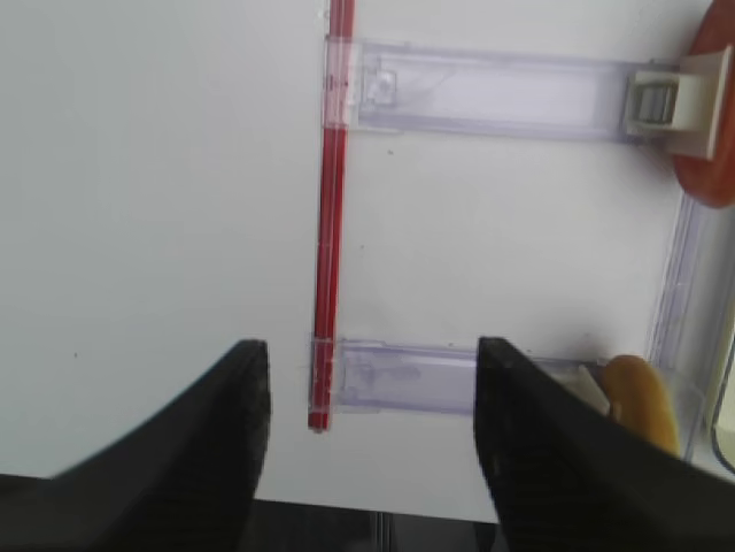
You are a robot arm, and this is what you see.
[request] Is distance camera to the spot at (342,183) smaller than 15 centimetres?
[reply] no
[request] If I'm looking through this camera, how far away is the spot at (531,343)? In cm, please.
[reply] 28.2 centimetres
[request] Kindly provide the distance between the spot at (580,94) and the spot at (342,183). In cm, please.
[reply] 11.3 centimetres
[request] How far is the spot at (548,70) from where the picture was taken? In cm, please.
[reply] 24.9 centimetres
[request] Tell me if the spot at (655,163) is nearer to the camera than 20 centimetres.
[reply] no
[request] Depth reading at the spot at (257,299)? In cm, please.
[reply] 28.3 centimetres
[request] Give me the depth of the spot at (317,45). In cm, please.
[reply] 25.1 centimetres
